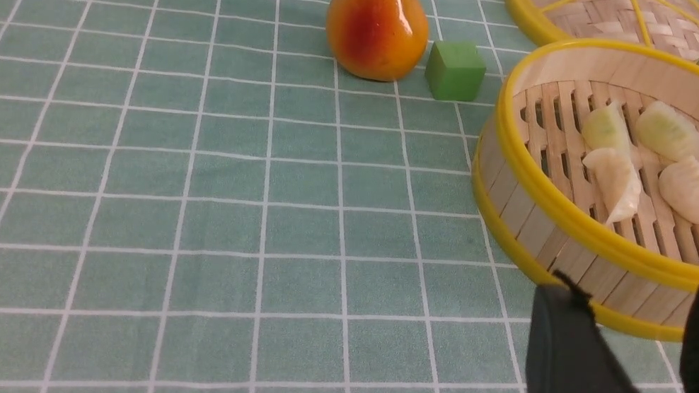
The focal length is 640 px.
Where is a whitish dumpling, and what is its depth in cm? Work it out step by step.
Location: (610, 165)
Opposite edges: (602, 148), (629, 218)
Apparent size = sqrt((629 - 602)^2 + (218 - 148)^2) = 75 px
True size: about 5.0 cm
Distance from the camera = focal length * true size / apparent size = 640 * 5.0 / 75 = 42.7 cm
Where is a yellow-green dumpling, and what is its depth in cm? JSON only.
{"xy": [604, 129], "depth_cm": 44.8}
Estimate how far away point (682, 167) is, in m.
0.44
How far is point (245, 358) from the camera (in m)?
0.33
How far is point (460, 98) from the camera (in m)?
0.51
